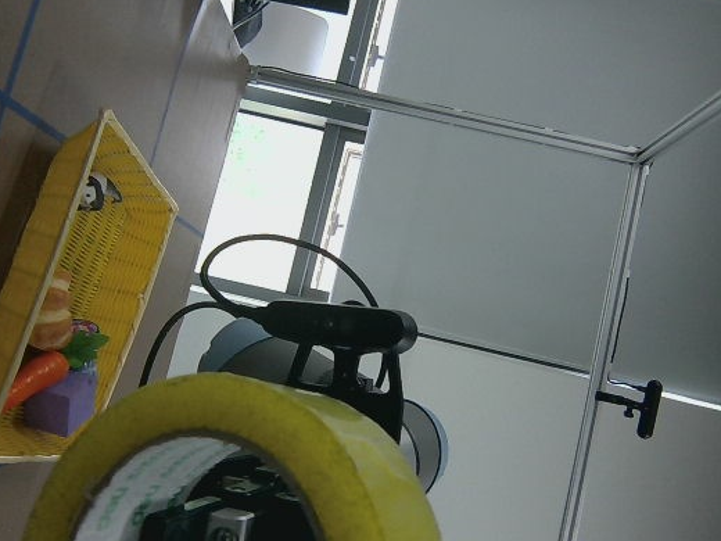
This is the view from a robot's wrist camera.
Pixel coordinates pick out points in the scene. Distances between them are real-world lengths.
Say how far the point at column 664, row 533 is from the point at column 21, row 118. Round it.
197 centimetres

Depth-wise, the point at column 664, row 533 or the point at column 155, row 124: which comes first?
the point at column 155, row 124

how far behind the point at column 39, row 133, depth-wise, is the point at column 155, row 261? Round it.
24 centimetres

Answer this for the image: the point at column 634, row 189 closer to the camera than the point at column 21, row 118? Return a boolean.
false

